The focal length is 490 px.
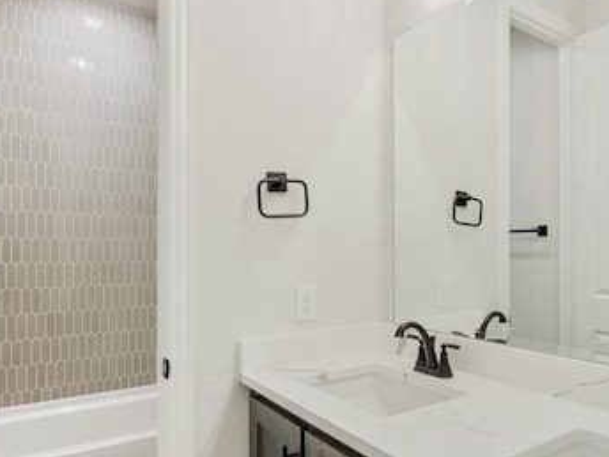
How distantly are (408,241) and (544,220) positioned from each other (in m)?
0.57

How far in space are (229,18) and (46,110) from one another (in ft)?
6.23

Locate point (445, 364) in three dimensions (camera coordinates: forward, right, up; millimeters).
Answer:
(1438, 433, -414)

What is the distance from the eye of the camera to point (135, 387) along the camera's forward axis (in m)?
3.25

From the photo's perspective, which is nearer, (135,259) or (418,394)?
(418,394)

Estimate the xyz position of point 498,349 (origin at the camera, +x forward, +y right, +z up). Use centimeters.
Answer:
(137, 58, -36)

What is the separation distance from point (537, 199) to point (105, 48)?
2.84m

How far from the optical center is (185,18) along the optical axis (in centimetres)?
155

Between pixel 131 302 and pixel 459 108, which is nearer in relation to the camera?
pixel 459 108

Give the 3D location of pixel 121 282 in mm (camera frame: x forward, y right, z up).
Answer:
(3257, -1061, -332)

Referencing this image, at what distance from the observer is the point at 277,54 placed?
1.69m

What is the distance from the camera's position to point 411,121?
179cm

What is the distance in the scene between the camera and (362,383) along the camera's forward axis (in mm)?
1594

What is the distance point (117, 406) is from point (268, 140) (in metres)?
2.08

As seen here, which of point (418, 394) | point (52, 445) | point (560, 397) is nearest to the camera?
point (560, 397)

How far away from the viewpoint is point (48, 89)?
10.2 ft

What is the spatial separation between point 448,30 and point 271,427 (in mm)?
1387

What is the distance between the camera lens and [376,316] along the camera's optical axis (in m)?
1.84

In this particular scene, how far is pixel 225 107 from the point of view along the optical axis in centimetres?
161

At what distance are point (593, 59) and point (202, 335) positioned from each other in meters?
1.33

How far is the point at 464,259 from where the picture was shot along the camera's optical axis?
1.60 metres

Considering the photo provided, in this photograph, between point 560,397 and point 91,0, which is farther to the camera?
point 91,0

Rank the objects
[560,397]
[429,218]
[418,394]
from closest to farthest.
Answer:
1. [560,397]
2. [418,394]
3. [429,218]
